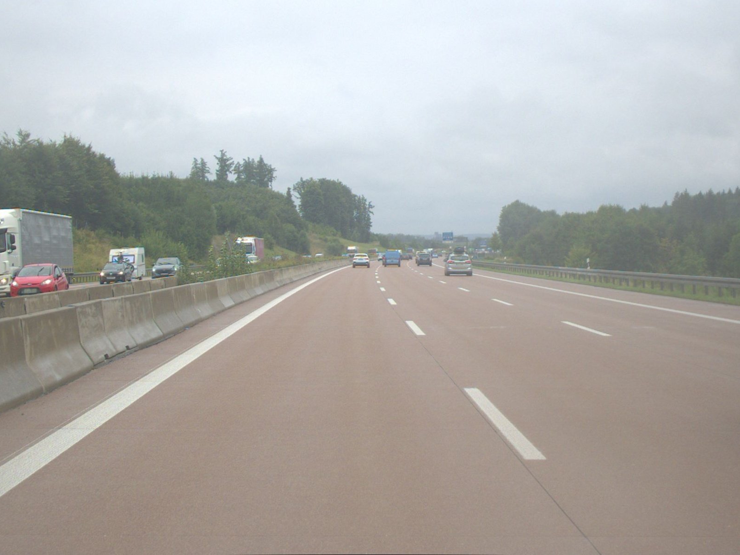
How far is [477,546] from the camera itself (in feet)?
26.9

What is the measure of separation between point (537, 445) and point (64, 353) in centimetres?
741

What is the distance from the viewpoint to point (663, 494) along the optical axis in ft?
33.1

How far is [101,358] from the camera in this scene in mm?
19921

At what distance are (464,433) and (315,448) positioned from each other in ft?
5.29

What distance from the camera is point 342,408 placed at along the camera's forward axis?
15.3 meters

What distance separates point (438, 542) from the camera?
8.23 m

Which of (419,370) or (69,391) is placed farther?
(419,370)

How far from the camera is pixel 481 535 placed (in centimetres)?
851

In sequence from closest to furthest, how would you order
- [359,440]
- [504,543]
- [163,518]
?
[504,543], [163,518], [359,440]

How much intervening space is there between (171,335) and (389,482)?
1705 centimetres

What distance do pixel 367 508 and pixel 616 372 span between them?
1097cm

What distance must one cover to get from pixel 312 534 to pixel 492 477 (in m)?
2.65

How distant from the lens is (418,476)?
35.5ft

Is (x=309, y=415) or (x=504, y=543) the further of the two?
(x=309, y=415)

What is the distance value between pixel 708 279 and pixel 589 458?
45.4 m

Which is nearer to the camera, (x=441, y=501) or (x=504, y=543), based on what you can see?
(x=504, y=543)

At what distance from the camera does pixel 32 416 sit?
14518mm

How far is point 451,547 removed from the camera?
8113mm

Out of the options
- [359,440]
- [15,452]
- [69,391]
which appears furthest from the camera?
[69,391]

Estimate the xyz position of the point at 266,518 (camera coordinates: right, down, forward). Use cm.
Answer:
(-59, 136, 901)

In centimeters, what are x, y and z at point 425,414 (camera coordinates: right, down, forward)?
(51, 127, 1474)

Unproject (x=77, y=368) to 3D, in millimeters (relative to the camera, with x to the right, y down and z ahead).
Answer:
(-3401, 1055, 18415)
